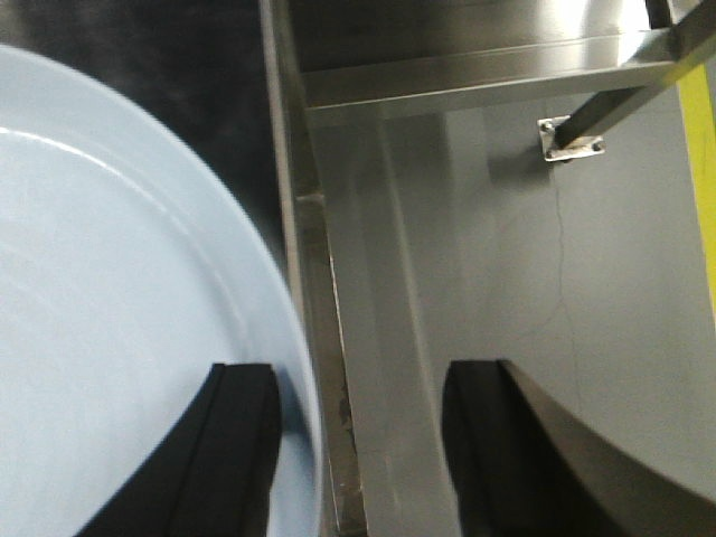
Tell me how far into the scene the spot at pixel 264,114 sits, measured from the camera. The depth is 14.4 cm.
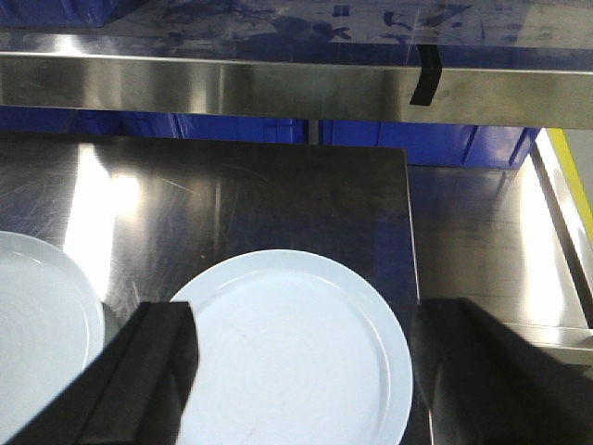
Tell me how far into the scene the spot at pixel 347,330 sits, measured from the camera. The depth is 34.2 cm.
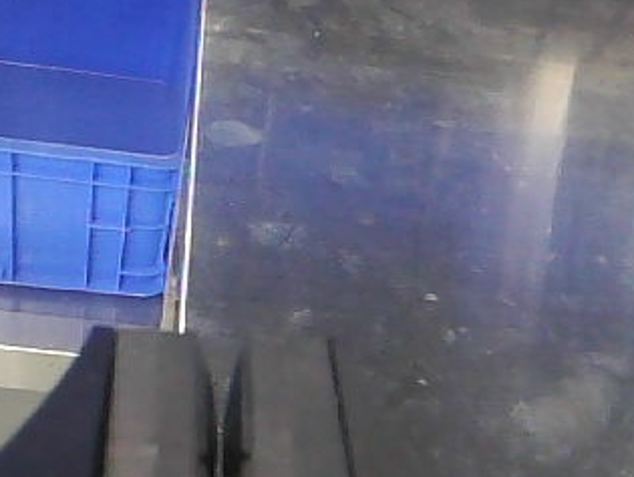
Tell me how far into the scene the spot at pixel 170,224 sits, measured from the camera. The depth is 80.4 cm.
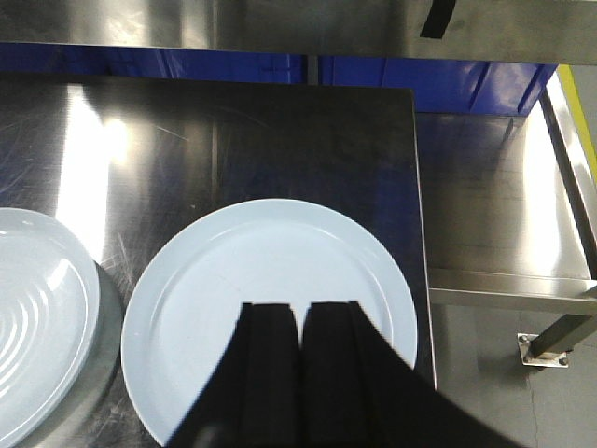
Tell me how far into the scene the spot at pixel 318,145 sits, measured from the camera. The depth is 40.6 cm.
